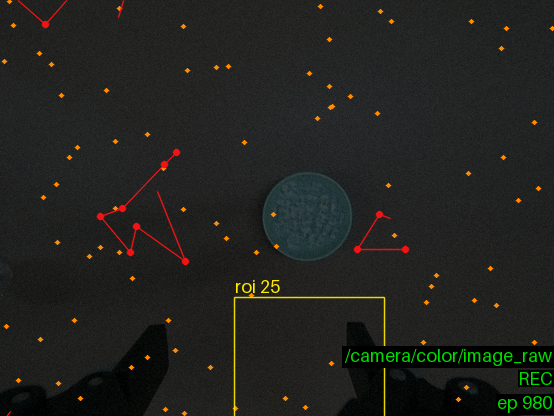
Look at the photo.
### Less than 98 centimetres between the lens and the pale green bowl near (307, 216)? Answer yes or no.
Yes.

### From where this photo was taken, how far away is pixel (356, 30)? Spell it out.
Fifty-two centimetres.

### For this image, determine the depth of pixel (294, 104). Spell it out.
Fifty-three centimetres.

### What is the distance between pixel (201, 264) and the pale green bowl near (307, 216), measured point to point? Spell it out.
Twenty centimetres.

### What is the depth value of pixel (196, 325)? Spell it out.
Fifty-eight centimetres.

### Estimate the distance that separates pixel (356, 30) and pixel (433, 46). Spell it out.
Twelve centimetres.

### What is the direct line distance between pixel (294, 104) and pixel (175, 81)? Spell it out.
Nineteen centimetres.

